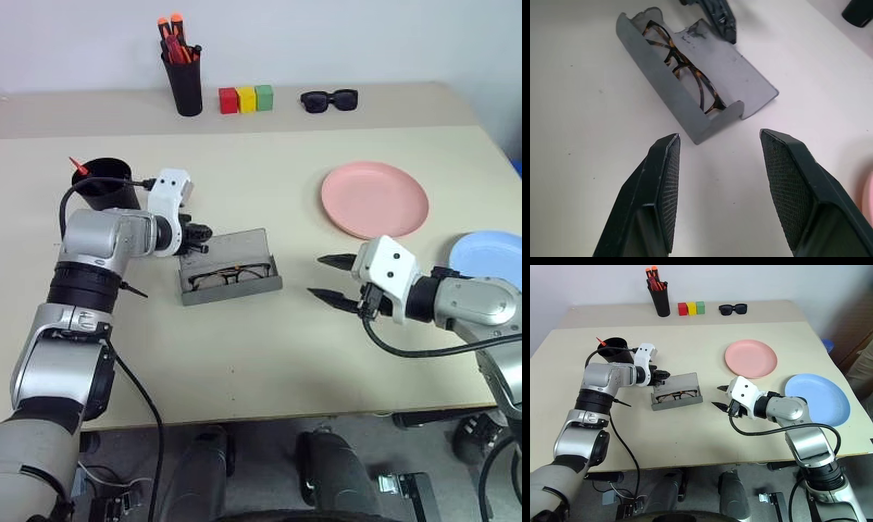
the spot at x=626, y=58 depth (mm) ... 240
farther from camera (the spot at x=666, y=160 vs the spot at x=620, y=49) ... spot at x=620, y=49
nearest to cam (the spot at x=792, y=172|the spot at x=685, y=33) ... spot at x=792, y=172
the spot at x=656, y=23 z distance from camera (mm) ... 243
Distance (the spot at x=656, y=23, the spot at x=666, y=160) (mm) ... 219
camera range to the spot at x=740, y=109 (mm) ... 210
